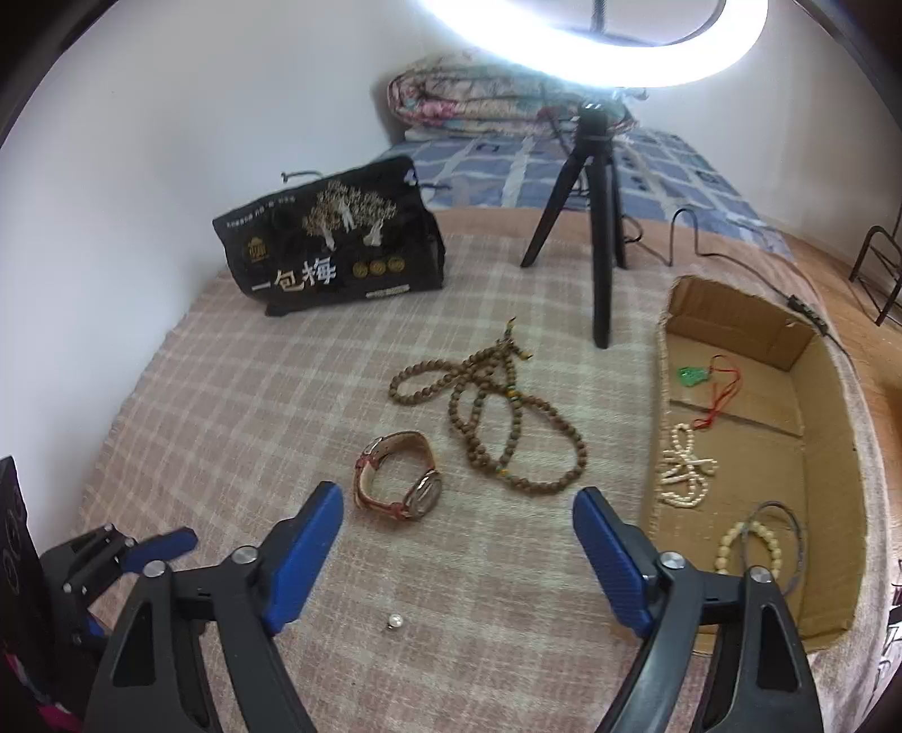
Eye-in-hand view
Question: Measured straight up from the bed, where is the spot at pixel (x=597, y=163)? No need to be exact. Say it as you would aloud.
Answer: fourteen centimetres

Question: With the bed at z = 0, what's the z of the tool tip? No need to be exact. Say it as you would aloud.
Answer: nine centimetres

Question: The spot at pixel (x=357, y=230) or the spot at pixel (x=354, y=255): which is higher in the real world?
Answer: the spot at pixel (x=357, y=230)

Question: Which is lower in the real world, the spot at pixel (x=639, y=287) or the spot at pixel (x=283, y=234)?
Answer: the spot at pixel (x=639, y=287)

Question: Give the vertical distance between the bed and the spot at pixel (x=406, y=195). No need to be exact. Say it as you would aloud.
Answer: eleven centimetres

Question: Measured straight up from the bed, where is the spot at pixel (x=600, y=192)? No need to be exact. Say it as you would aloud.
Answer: twelve centimetres

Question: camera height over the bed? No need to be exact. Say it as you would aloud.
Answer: twenty-two centimetres

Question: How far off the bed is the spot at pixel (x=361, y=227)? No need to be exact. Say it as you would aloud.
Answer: eight centimetres

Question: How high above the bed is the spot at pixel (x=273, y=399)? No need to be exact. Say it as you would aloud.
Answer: zero centimetres

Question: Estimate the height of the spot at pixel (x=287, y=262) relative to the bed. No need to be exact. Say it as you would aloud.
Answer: six centimetres

